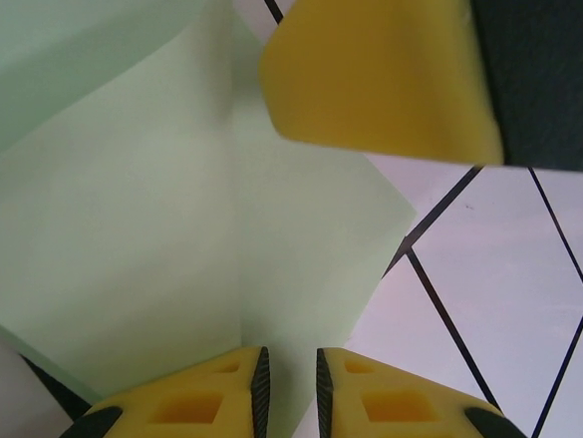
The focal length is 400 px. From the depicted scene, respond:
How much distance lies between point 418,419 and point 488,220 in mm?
119

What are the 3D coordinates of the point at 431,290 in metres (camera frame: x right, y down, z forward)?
(0.049, 0.025, 0.138)

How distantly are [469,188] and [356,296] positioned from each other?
3.03 inches

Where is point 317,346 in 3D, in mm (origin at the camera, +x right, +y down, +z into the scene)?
(7, 35, 109)

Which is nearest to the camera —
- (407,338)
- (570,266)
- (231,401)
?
(231,401)

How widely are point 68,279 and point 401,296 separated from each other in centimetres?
9.7

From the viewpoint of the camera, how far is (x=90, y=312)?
0.08 metres

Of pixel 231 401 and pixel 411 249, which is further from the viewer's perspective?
pixel 411 249

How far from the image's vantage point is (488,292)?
157mm

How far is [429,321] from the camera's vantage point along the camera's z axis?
0.14 meters

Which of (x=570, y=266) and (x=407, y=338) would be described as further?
(x=570, y=266)

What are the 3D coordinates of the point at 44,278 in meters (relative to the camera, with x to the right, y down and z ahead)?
(-0.049, 0.012, 0.077)

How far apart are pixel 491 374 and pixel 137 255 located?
137 mm

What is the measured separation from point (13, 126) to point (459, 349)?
14.8cm

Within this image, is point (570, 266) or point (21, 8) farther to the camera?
point (570, 266)

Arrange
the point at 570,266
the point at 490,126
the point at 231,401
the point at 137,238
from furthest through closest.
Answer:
the point at 570,266 > the point at 137,238 > the point at 231,401 > the point at 490,126

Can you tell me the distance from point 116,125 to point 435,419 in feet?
0.28

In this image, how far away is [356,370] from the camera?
80mm

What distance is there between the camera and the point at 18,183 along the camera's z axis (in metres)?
0.08

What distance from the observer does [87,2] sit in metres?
0.09

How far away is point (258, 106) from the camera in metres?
0.11

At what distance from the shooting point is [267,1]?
119 mm

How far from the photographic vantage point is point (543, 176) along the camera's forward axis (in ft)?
0.65
